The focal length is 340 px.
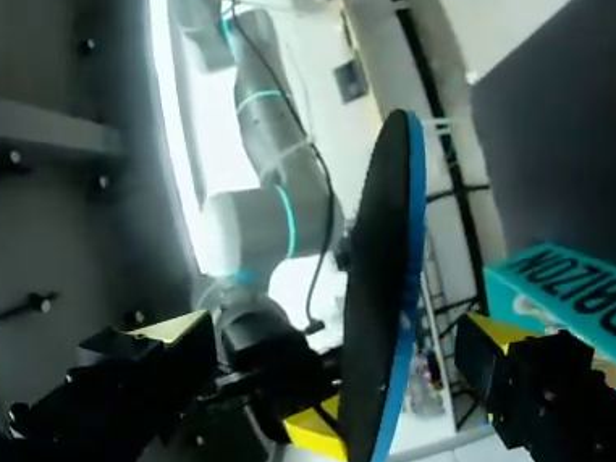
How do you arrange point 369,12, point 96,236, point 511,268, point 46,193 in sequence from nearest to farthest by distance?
point 511,268
point 46,193
point 96,236
point 369,12

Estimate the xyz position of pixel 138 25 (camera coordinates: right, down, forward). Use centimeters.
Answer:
(-185.1, -206.9, 277.7)

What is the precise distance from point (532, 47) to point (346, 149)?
8.561 feet

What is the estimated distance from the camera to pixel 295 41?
9.509ft

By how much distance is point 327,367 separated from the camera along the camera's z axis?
0.256 metres

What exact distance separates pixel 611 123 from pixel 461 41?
7.318ft

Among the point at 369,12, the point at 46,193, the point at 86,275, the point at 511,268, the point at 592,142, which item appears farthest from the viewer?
the point at 369,12

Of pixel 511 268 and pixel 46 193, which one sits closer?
pixel 511 268

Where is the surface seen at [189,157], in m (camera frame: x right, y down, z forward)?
(-1.172, -0.695, 3.169)

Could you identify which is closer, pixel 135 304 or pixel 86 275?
pixel 86 275

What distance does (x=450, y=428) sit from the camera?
2.809 meters

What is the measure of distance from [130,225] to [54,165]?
3.228 ft

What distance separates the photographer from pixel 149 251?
3029 millimetres

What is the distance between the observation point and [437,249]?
3037 mm

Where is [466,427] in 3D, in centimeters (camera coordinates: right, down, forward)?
(148.1, 200.1, 270.7)

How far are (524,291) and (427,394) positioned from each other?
316.0cm

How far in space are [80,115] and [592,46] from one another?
3.592 meters

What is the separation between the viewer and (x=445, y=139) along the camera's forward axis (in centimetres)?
293.1

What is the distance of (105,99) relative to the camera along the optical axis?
9.315 feet

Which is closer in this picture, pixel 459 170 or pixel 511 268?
pixel 511 268

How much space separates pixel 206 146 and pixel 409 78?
6.831ft

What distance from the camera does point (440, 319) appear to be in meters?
3.127

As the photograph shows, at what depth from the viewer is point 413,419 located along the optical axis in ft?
10.420
